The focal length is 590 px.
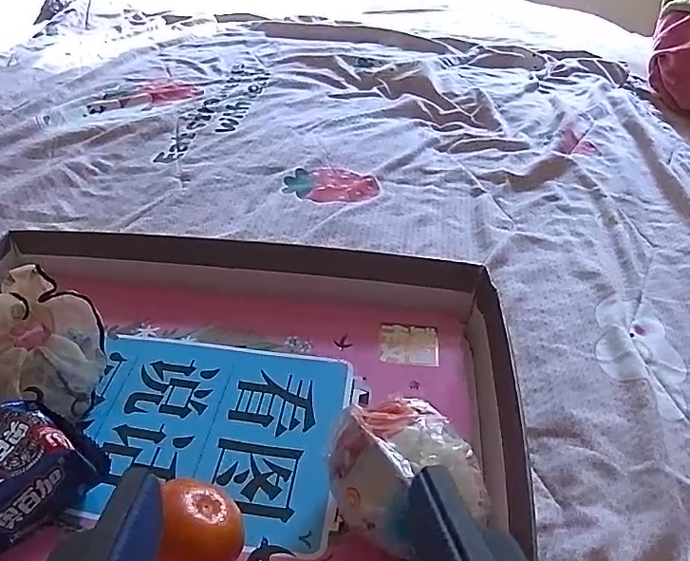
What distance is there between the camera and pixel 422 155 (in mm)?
517

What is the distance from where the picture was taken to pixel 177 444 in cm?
23.9

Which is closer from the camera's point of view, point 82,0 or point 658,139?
point 658,139

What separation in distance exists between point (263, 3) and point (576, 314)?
2.954 feet

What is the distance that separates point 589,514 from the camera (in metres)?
0.223

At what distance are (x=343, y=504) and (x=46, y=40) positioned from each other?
837mm

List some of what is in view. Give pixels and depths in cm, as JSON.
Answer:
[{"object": "orange", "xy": [200, 525], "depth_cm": 17.8}]

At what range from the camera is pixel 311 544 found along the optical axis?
204 millimetres

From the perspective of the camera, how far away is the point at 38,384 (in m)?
0.238

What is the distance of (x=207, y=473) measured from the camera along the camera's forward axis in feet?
0.750

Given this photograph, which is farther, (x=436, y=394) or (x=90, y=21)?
(x=90, y=21)

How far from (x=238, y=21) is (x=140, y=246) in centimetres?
67.0

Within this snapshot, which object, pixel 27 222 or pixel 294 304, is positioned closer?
pixel 294 304

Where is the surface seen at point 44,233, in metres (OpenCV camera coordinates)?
(-0.192, -0.033, 0.339)

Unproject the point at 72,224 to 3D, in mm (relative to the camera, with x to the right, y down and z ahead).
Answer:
(-199, -44, 395)

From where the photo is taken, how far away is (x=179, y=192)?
1.428ft

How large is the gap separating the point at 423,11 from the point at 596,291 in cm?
93.6

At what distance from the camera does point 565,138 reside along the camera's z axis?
0.547 metres
